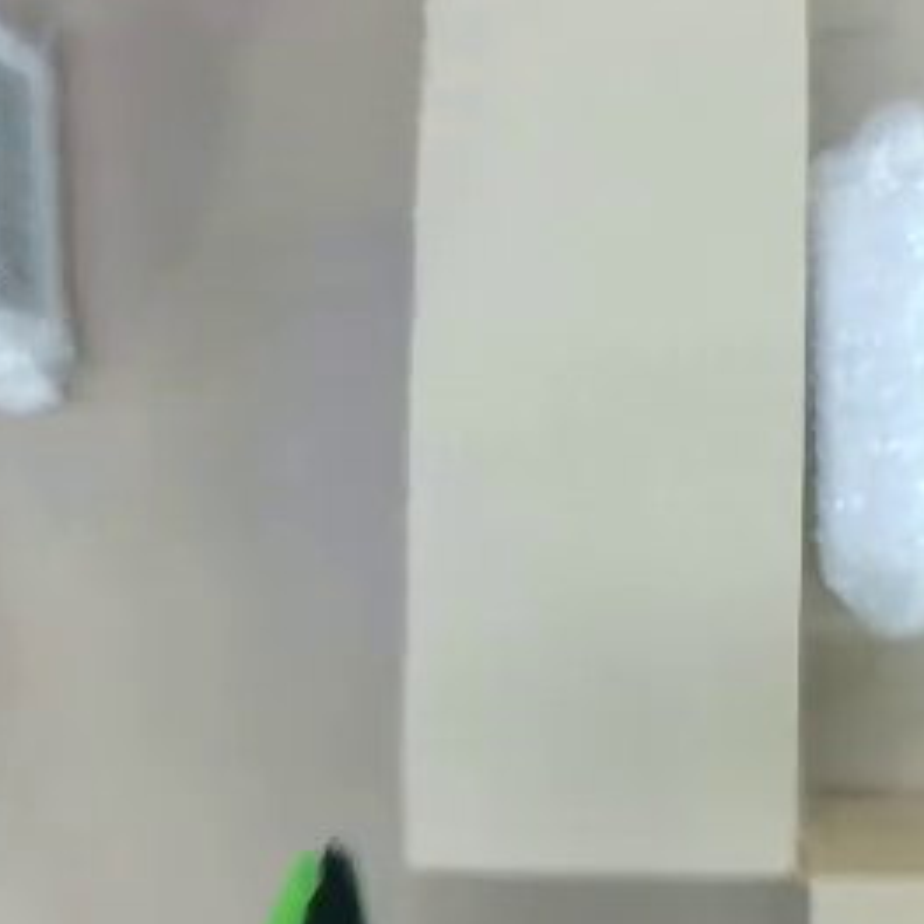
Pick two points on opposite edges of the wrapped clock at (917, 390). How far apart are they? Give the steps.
Physical size: about 17.7 cm
Edges: (917, 106), (917, 635)
Size in pixels = 635 - 106 = 529 px
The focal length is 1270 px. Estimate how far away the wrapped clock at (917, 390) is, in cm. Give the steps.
Distance from the camera = focal length * physical size / size in pixels = 1270 * 17.7 / 529 = 42.5 cm
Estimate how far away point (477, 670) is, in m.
0.38
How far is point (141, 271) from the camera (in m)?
0.51
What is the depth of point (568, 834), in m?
0.38
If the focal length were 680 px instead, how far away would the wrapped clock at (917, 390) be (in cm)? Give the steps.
Distance from the camera = focal length * physical size / size in pixels = 680 * 17.7 / 529 = 22.8 cm
